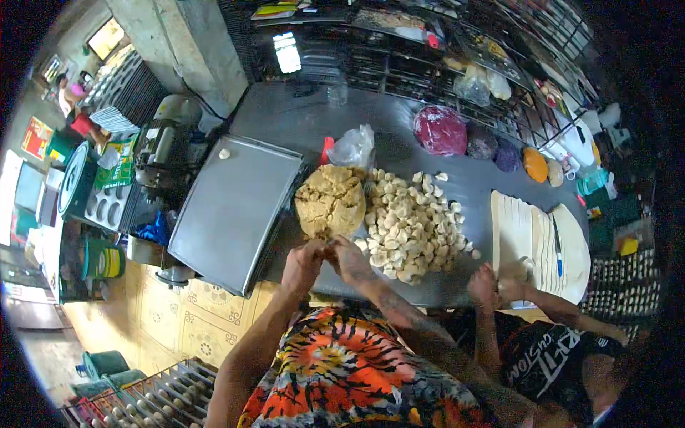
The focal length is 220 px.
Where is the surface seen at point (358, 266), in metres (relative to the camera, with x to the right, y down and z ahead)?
(0.054, 0.105, 0.465)

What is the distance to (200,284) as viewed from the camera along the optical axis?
51.11 inches

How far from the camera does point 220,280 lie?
0.587 m

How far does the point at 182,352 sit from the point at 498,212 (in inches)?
87.20

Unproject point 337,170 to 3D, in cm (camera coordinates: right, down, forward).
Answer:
(1.3, -13.6, 62.9)

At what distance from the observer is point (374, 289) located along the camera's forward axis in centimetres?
44.9

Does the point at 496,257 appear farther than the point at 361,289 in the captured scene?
Yes

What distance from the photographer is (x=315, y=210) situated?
615 mm

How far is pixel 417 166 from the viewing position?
72.0 cm

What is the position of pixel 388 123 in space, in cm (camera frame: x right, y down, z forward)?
(20.2, -34.7, 73.8)

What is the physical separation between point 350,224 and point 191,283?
1325mm

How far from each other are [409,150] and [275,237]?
21.53 inches

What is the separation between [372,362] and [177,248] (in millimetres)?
668

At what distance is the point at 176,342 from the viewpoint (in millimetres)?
1227

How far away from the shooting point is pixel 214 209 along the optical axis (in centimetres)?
63.3

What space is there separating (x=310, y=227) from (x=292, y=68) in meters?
0.550

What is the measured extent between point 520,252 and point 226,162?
1.094 m

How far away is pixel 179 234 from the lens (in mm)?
605

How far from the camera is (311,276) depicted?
0.468 metres
